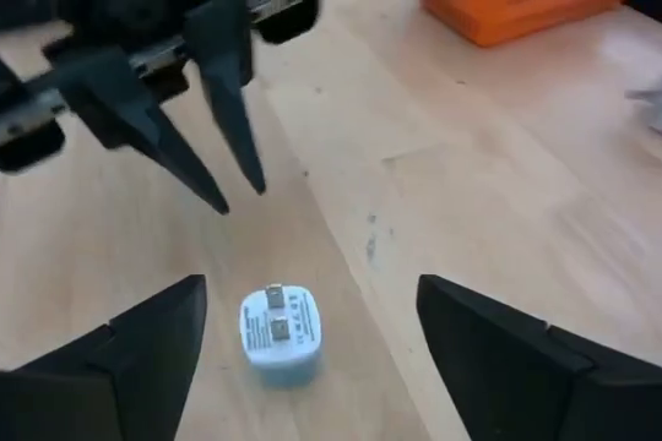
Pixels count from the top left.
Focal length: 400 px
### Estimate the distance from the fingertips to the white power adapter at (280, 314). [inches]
1.7 inches

